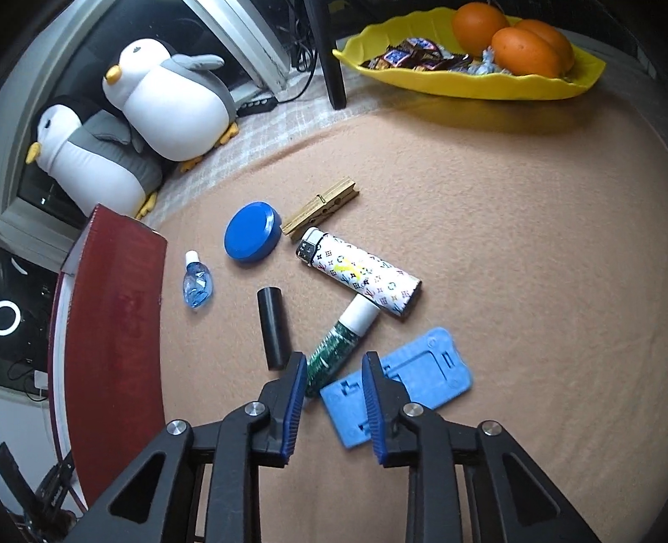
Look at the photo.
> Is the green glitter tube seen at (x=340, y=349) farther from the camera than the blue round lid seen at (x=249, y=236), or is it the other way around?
The blue round lid.
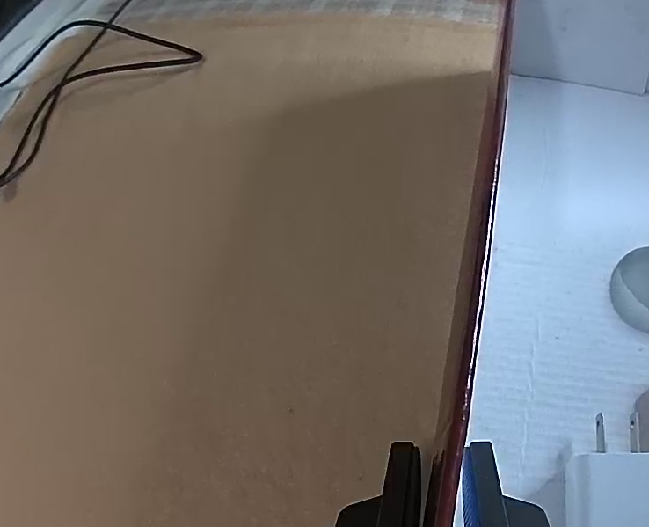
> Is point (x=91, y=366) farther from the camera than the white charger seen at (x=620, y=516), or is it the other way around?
Point (x=91, y=366).
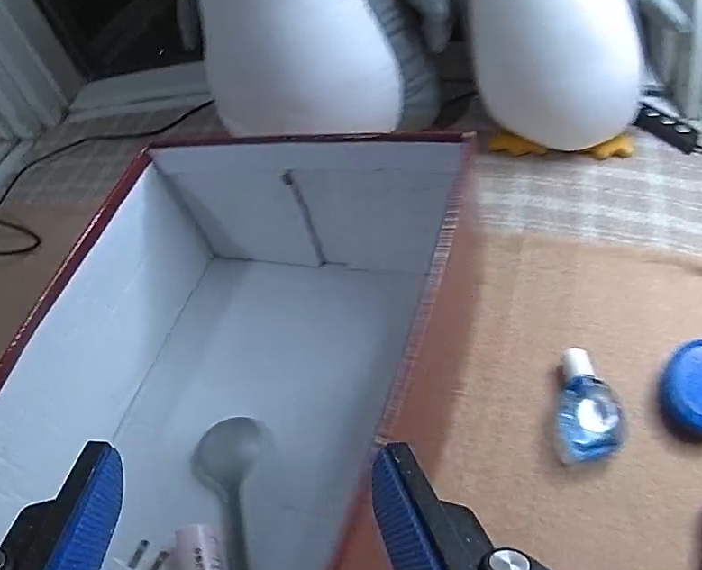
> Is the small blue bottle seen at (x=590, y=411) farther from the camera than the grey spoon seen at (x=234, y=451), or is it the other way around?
The grey spoon.
